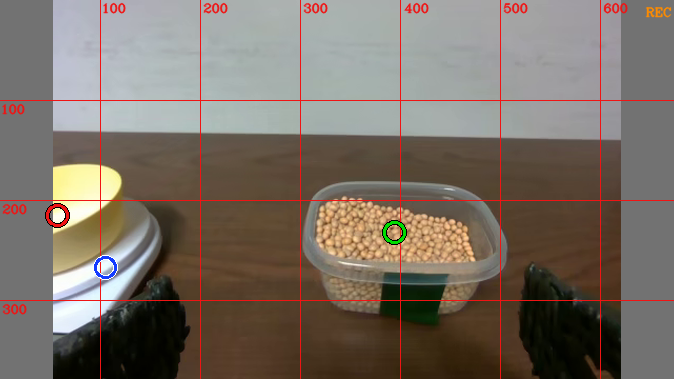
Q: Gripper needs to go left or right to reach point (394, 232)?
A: right
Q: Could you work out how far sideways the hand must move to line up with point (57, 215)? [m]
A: left by 0.28 metres
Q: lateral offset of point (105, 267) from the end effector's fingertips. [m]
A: left by 0.20 metres
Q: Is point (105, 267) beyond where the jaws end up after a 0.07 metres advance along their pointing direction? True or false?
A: true
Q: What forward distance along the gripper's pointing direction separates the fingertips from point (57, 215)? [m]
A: 0.21 metres
